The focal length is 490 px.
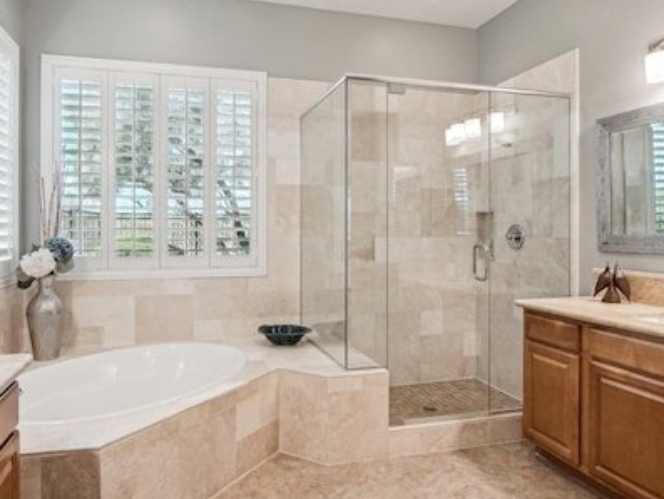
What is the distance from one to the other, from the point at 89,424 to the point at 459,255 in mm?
2499

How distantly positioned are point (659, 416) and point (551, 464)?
876mm

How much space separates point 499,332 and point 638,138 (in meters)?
1.46

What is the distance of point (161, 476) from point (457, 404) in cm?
191

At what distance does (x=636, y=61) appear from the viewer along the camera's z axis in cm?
270

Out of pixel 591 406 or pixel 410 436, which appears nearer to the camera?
pixel 591 406

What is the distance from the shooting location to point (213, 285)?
11.1ft

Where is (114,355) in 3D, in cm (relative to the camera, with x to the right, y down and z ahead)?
(-134, 65, 302)

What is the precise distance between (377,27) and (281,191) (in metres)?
1.48

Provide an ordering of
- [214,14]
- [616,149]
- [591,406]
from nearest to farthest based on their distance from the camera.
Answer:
[591,406] < [616,149] < [214,14]

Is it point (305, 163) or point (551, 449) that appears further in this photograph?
point (305, 163)

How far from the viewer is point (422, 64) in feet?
12.8

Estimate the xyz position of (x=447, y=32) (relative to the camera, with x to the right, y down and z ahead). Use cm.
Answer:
(92, -174, 395)

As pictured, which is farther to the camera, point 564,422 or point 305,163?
point 305,163

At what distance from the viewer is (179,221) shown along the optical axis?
331 centimetres

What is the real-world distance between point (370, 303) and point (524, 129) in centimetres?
152

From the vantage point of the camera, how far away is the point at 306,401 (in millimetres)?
2732

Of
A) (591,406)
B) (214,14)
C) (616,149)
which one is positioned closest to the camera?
(591,406)

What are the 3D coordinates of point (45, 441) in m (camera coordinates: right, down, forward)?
(-1.05, 0.70, 1.80)

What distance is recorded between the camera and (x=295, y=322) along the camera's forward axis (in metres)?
3.58

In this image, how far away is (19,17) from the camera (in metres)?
2.96

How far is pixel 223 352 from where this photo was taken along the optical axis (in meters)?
3.12

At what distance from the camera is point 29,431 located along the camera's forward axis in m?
1.86
